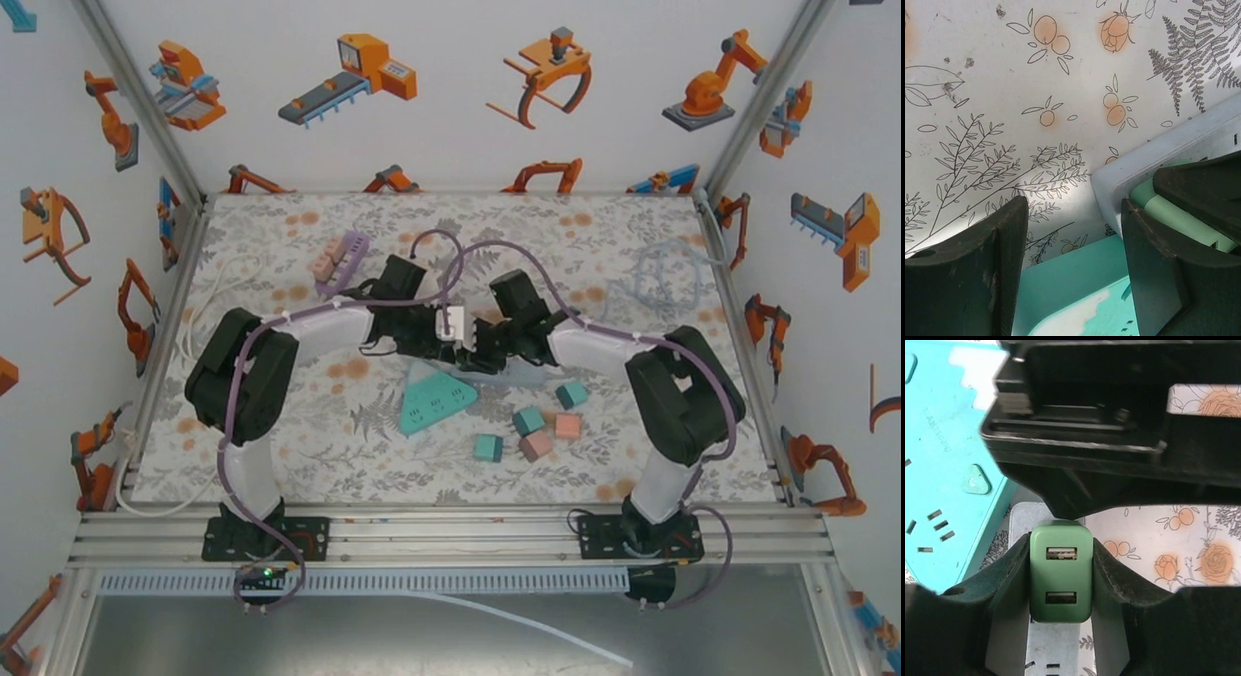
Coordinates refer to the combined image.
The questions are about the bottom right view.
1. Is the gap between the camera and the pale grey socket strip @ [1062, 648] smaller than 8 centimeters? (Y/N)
N
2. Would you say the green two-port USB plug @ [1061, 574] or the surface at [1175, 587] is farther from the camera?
surface at [1175, 587]
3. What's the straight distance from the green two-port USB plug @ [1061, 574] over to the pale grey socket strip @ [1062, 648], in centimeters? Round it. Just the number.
7
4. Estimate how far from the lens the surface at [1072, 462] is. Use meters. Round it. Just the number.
0.08
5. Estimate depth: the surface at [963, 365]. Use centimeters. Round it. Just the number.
13
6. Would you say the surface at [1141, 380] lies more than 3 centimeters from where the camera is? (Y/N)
Y
